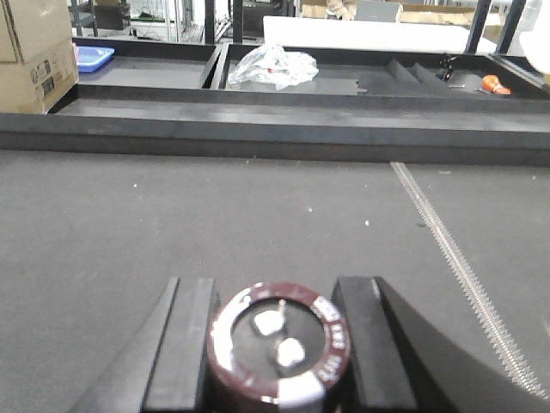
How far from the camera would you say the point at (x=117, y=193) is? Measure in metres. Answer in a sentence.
Along the camera's viewing axis, the point at (x=117, y=193) is 0.70 metres out.
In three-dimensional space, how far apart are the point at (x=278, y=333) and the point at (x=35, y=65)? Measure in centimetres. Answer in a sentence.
The vector from the point at (x=278, y=333) to the point at (x=35, y=65) has a length of 88 centimetres.
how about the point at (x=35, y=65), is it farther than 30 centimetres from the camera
Yes
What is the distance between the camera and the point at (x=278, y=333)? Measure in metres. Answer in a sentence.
The point at (x=278, y=333) is at a depth of 0.09 metres.
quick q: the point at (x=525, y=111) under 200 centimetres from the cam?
Yes
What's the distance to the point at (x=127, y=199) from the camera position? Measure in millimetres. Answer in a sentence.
Along the camera's viewing axis, the point at (x=127, y=199) is 690 millimetres out.
